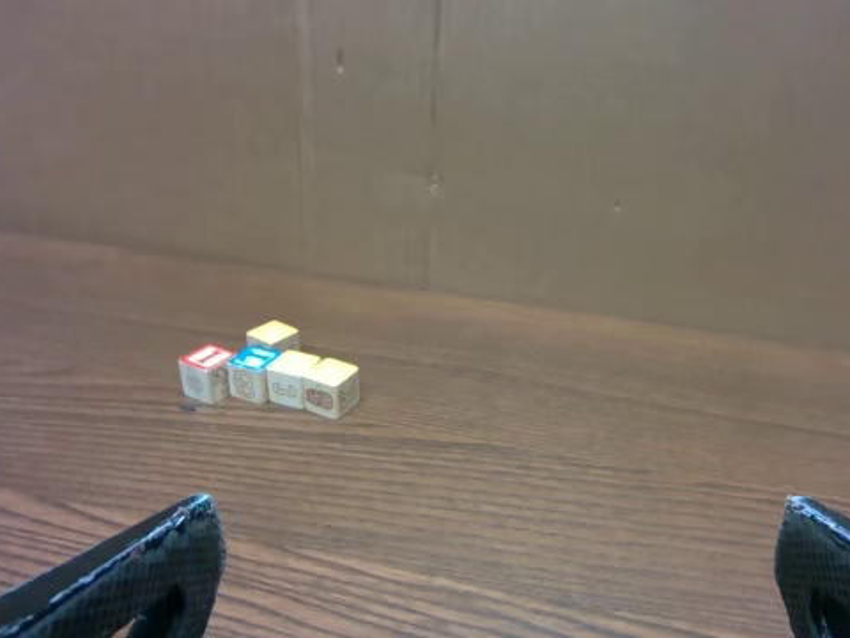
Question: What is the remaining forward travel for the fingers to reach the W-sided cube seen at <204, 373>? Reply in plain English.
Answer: Only counting the approach direction, the W-sided cube seen at <204, 373> is forward of the fingertip plane by 287 millimetres.

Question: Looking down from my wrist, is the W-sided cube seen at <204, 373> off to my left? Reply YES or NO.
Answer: YES

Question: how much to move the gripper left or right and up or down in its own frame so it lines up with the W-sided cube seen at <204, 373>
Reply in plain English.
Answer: In the tool frame, pointing the fingers straight at the W-sided cube seen at <204, 373> calls for a shift of 214 millimetres left and 139 millimetres down.

